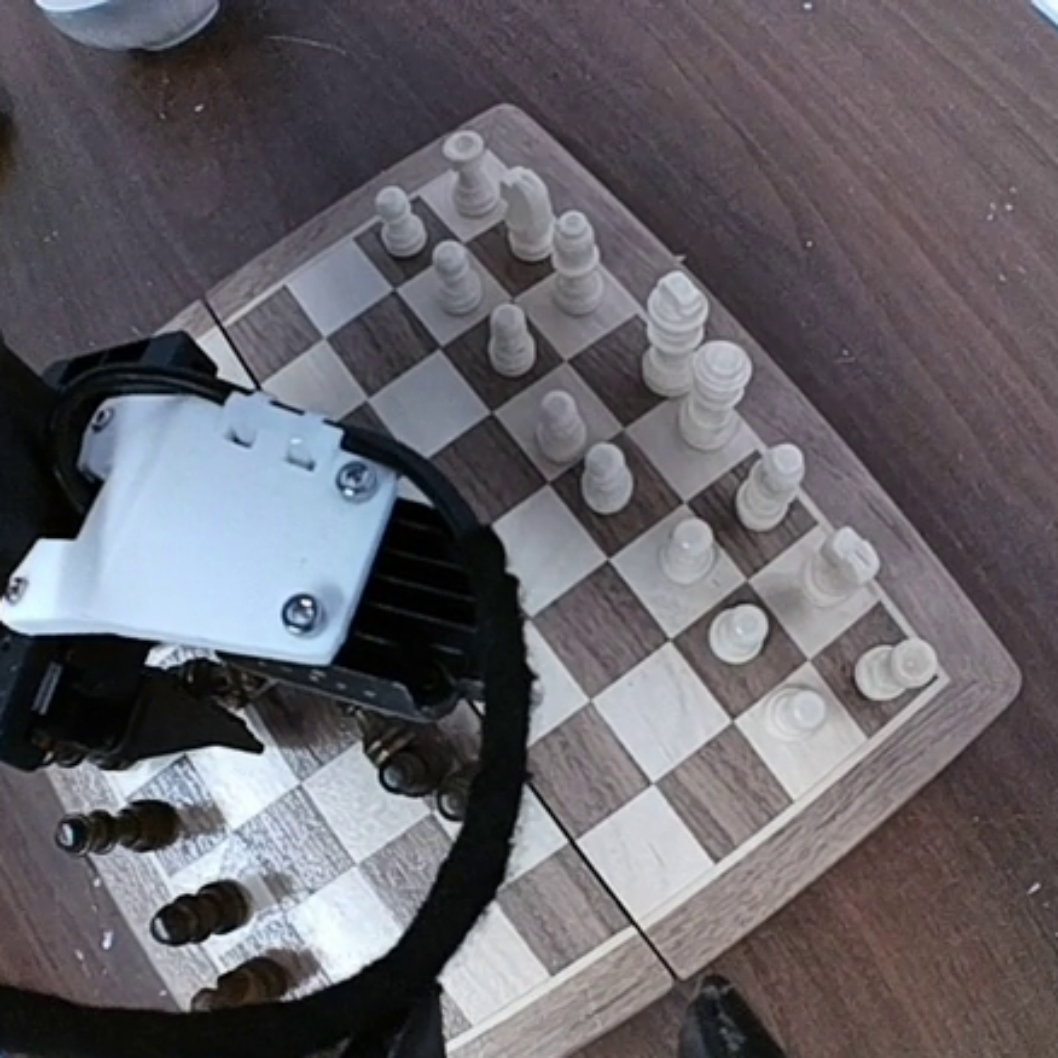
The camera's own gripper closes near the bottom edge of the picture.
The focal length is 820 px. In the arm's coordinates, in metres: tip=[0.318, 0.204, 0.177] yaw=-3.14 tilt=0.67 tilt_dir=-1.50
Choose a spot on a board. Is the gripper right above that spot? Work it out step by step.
Board: pixel (675, 822)
Going straight down, the gripper lands at: (584, 879)
Gap right in the picture ~ 0.027 m
Gap up in the picture ~ 0.017 m
Picture right, in the arm's axes = (cos(yaw), sin(yaw)) = (cos(-3.14), sin(-3.14)) = (-1.000, -0.002)
Picture up, in the arm's axes = (-sin(yaw), cos(yaw)) = (0.002, -1.000)
Move = gap right * picture right + gap up * picture up = 0.027 * (-1.000, -0.002) + 0.017 * (0.002, -1.000) = (-0.027, -0.017) m
New position = tip + move = (0.318, 0.204) + (-0.027, -0.017) = (0.291, 0.187) m
Length of the move = sqrt((-0.027)**2 + (-0.017)**2) = 0.032 m
Lined up (within 0.02 m)? 0.032 >= 0.02, so no
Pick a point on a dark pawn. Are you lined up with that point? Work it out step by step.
Dark pawn: pixel (221, 907)
Going straight down, the gripper lands at: (584, 879)
Gap right in the picture ~ -0.110 m
Gap up in the picture ~ -0.012 m
Picture right, in the arm's axes = (cos(yaw), sin(yaw)) = (cos(-3.14), sin(-3.14)) = (-1.000, -0.002)
Picture up, in the arm's axes = (-sin(yaw), cos(yaw)) = (0.002, -1.000)
Move = gap right * picture right + gap up * picture up = -0.110 * (-1.000, -0.002) + (-0.012) * (0.002, -1.000) = (0.110, 0.012) m
New position = tip + move = (0.318, 0.204) + (0.110, 0.012) = (0.428, 0.216) m
Length of the move = sqrt(0.110**2 + 0.012**2) = 0.111 m
Lined up (within 0.02 m)? 0.111 >= 0.02, so no
